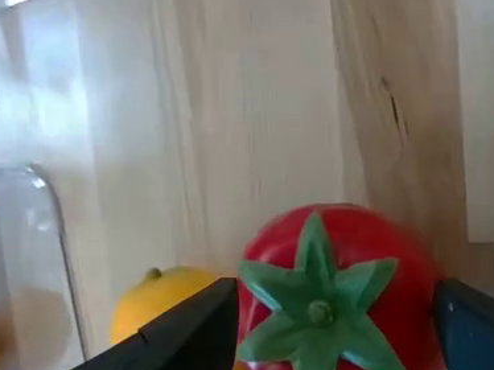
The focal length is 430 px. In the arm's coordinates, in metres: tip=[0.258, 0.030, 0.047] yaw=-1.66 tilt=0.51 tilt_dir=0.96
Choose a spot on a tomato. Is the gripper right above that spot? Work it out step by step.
Tomato: at (340, 349)
Spot straight below the gripper: (342, 300)
Error right in the image ≈ 0.003 m
Error up in the image ≈ -0.010 m
Image right, in the arm's axes = (cos(yaw), sin(yaw)) = (cos(-1.66), sin(-1.66)) = (-0.089, -0.996)
Image up, in the arm's axes = (-sin(yaw), cos(yaw)) = (0.996, -0.089)
Move = error right · image right + error up · image up = 0.003 · (-0.089, -0.996) + (-0.010) · (0.996, -0.089) = (-0.010, -0.002) m
Target = tip + move = (0.258, 0.030) + (-0.010, -0.002) = (0.248, 0.028) m
Distance to move = √((-0.010)² + (-0.002)²) = 0.010 m
Lined up (within 0.02 m)? 0.010 < 0.02, so yes
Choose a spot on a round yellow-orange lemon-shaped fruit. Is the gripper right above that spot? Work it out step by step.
Round yellow-orange lemon-shaped fruit: at (165, 287)
Spot straight below the gripper: (342, 300)
Error right in the image ≈ -0.077 m
Error up in the image ≈ -0.009 m (measured parallel to the ground, though from here the point appears above the landing spot)
Image right, in the arm's axes = (cos(yaw), sin(yaw)) = (cos(-1.66), sin(-1.66)) = (-0.089, -0.996)
Image up, in the arm's axes = (-sin(yaw), cos(yaw)) = (0.996, -0.089)
Move = error right · image right + error up · image up = -0.077 · (-0.089, -0.996) + (-0.009) · (0.996, -0.089) = (-0.002, 0.077) m
Target = tip + move = (0.258, 0.030) + (-0.002, 0.077) = (0.256, 0.107) m
Distance to move = √((-0.002)² + 0.077²) = 0.077 m
Lined up (within 0.02 m)? 0.077 ≥ 0.02, so no
